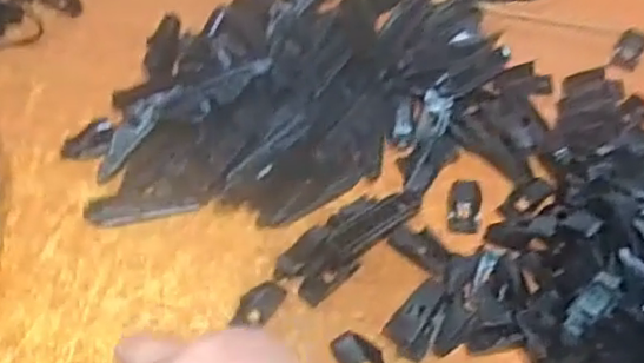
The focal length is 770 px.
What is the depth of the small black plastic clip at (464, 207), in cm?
49.0
